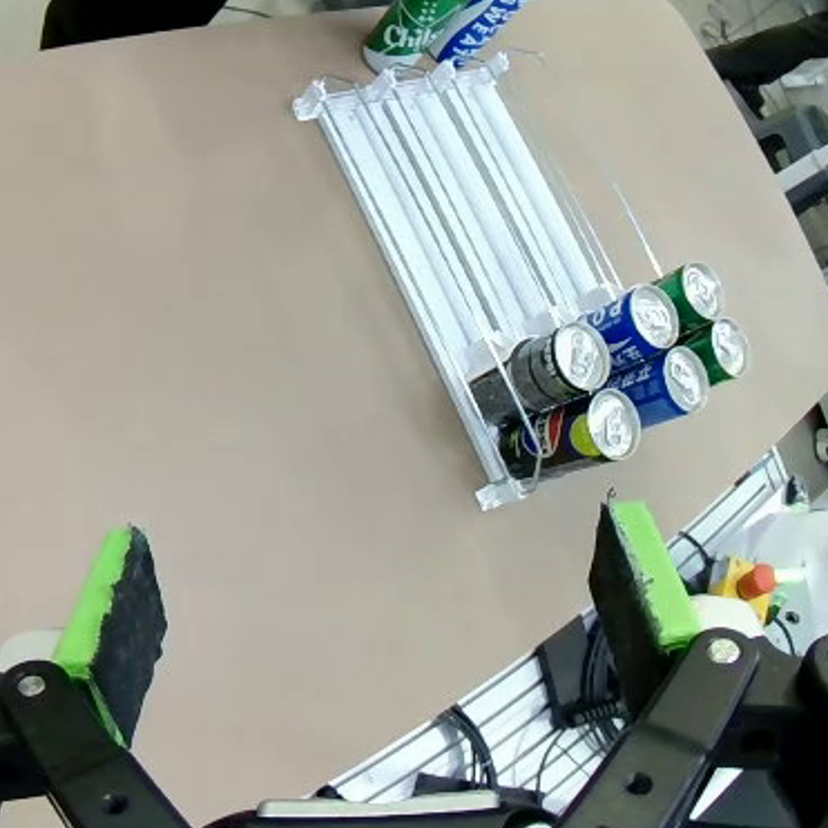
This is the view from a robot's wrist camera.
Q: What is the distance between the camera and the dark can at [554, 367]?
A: roughly 21.6 inches
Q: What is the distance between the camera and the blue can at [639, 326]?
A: roughly 22.3 inches
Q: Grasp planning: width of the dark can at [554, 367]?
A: roughly 2.1 inches
